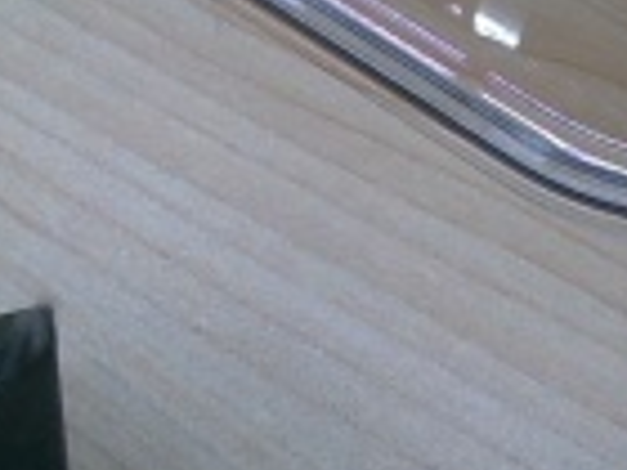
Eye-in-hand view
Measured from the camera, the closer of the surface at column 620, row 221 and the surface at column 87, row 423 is the surface at column 87, row 423.
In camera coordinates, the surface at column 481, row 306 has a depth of 4.9 in.
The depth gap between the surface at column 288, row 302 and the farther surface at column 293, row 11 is 1.1 in.
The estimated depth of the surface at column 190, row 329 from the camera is 4.7 in.
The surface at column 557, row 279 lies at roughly 5.1 in from the camera.
